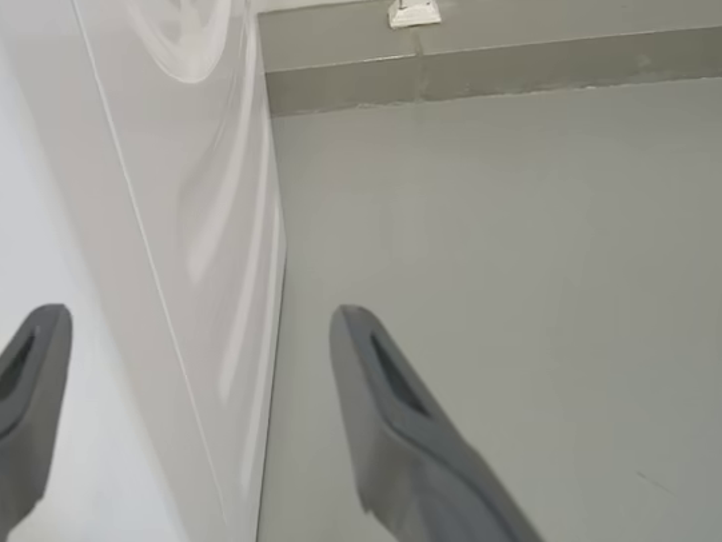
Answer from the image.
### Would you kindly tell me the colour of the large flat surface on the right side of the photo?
The large flat surface on the right is grey.

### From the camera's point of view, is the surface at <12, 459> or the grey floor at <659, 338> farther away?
grey floor at <659, 338>

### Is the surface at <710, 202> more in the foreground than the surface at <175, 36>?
no

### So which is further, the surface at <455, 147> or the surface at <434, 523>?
surface at <455, 147>

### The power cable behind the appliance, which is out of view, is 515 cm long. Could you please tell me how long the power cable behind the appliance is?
The power cable is 515 cm long.

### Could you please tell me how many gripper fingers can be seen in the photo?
Two gripper fingers

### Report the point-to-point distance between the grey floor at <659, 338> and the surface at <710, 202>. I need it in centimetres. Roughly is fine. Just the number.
21

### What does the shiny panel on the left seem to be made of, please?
Glossy painted metal or plastic

